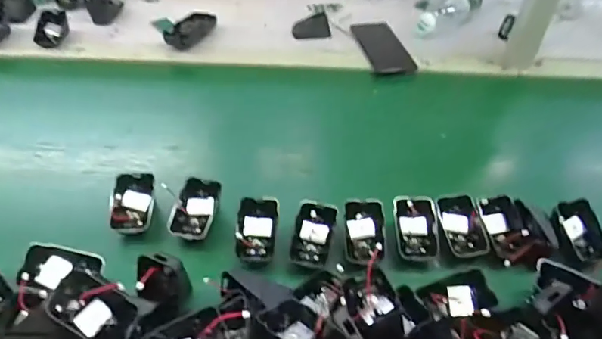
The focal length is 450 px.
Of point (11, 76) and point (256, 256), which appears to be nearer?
point (256, 256)

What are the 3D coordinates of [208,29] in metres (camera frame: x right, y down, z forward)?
(-0.164, -0.249, 0.800)

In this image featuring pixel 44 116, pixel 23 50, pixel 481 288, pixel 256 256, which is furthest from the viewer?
pixel 44 116

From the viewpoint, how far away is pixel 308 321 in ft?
1.24

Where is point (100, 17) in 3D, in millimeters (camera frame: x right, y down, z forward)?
(-375, -286, 847)

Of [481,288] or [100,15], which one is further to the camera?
[100,15]

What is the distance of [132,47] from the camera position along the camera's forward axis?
0.78 metres

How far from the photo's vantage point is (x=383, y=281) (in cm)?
41.0

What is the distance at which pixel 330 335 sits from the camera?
1.176ft

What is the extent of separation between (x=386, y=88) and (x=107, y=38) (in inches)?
19.59

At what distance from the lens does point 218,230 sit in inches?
19.64

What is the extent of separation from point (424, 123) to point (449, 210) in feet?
0.66

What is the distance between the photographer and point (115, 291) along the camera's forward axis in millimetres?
376

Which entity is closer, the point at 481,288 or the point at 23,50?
the point at 481,288

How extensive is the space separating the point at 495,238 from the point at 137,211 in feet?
1.31

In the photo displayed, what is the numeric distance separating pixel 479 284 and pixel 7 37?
0.82m

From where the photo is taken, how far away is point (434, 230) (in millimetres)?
492

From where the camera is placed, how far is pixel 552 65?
2.595ft

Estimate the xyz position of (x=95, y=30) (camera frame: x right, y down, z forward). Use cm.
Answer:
(-37.1, -25.1, 81.5)

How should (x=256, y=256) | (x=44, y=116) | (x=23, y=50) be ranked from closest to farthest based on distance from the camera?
1. (x=256, y=256)
2. (x=23, y=50)
3. (x=44, y=116)

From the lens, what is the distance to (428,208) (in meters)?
0.50

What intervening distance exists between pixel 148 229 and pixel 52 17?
49.9 cm

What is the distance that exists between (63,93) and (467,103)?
2.154 feet
